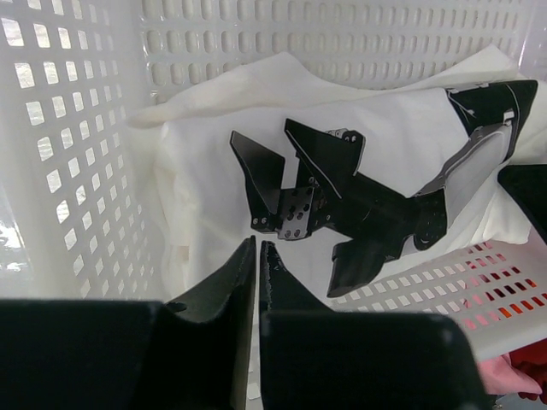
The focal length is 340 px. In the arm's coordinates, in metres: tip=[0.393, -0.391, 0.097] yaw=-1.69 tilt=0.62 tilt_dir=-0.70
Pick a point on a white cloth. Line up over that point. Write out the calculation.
White cloth: at (206, 217)
Where the gripper would land: (238, 218)
Error right in the image: about -0.016 m
Error up in the image: about 0.003 m
Image right, in the arm's axes = (cos(yaw), sin(yaw)) = (cos(-1.69), sin(-1.69)) = (-0.119, -0.993)
Image up, in the arm's axes = (-sin(yaw), cos(yaw)) = (0.993, -0.119)
Move = error right * image right + error up * image up = -0.016 * (-0.119, -0.993) + 0.003 * (0.993, -0.119) = (0.005, 0.016) m
Goal = tip + move = (0.393, -0.391) + (0.005, 0.016) = (0.398, -0.375) m
Distance to move = sqrt(0.005^2 + 0.016^2) = 0.017 m
Already lined up (within 0.02 m)? 0.017 < 0.02, so yes
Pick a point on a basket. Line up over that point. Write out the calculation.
Basket: at (84, 63)
Where the gripper would land: (238, 218)
Error right in the image: about -0.061 m
Error up in the image: about 0.075 m
Image right, in the arm's axes = (cos(yaw), sin(yaw)) = (cos(-1.69), sin(-1.69)) = (-0.119, -0.993)
Image up, in the arm's axes = (-sin(yaw), cos(yaw)) = (0.993, -0.119)
Move = error right * image right + error up * image up = -0.061 * (-0.119, -0.993) + 0.075 * (0.993, -0.119) = (0.082, 0.052) m
Goal = tip + move = (0.393, -0.391) + (0.082, 0.052) = (0.475, -0.339) m
Distance to move = sqrt(0.082^2 + 0.052^2) = 0.097 m
Already lined up (within 0.02 m)? 0.097 >= 0.02, so no
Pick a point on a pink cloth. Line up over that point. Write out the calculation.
Pink cloth: at (502, 379)
Where the gripper would land: (238, 218)
Error right in the image: about 0.292 m
Error up in the image: about -0.237 m
Image right, in the arm's axes = (cos(yaw), sin(yaw)) = (cos(-1.69), sin(-1.69)) = (-0.119, -0.993)
Image up, in the arm's axes = (-sin(yaw), cos(yaw)) = (0.993, -0.119)
Move = error right * image right + error up * image up = 0.292 * (-0.119, -0.993) + (-0.237) * (0.993, -0.119) = (-0.270, -0.262) m
Goal = tip + move = (0.393, -0.391) + (-0.270, -0.262) = (0.123, -0.653) m
Distance to move = sqrt((-0.270)^2 + (-0.262)^2) = 0.376 m
Already lined up (within 0.02 m)? 0.376 >= 0.02, so no
